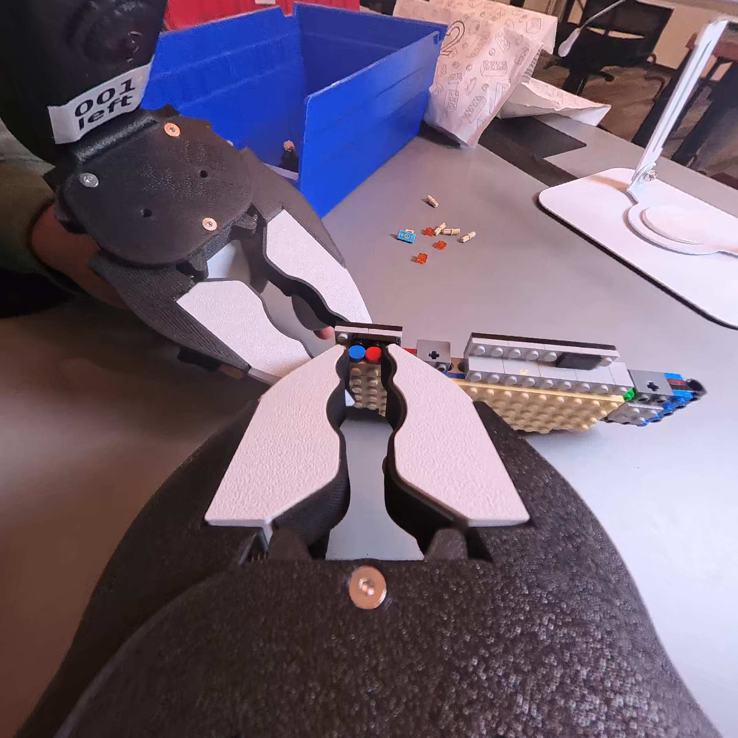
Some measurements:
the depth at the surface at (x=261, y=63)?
384 mm.
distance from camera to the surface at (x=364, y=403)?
175 mm.
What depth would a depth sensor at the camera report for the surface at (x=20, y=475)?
169 mm.
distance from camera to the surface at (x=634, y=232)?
309 mm.
